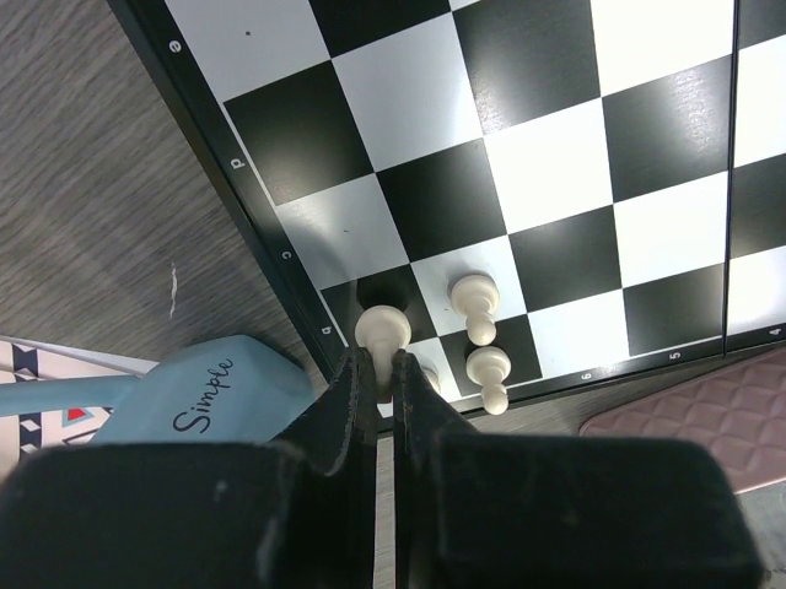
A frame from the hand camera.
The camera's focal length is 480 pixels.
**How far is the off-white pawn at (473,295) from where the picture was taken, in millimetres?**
Around 154 mm.

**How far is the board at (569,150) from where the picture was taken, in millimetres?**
Around 133 mm.

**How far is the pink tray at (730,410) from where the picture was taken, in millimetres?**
Around 183 mm.

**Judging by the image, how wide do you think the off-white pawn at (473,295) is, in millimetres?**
13 mm or so.

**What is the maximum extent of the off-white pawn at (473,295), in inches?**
I'd put the off-white pawn at (473,295) at 0.8 in.

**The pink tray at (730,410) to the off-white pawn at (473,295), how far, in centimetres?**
That's roughly 11.6 cm.

